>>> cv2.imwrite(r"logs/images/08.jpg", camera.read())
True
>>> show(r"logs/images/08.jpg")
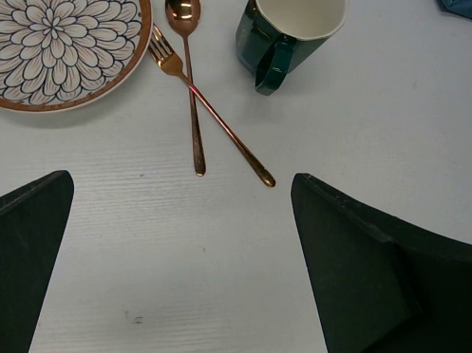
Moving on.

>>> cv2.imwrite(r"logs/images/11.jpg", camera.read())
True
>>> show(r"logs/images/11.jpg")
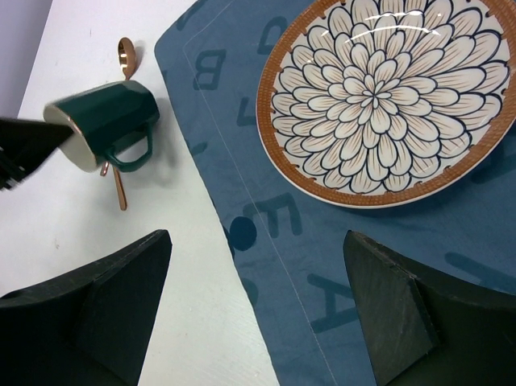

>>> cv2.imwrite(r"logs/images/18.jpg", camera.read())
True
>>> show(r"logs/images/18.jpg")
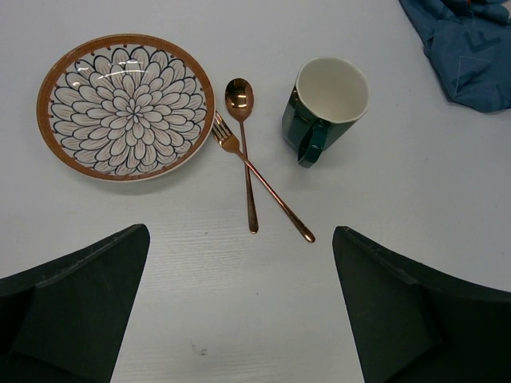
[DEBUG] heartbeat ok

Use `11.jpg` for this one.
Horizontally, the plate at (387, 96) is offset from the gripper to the right.
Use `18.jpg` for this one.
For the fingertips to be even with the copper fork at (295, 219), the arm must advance 14.5 centimeters.
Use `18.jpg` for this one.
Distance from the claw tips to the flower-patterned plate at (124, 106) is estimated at 33.1 centimeters.
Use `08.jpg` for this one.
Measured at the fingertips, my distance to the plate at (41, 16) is 32.1 centimeters.
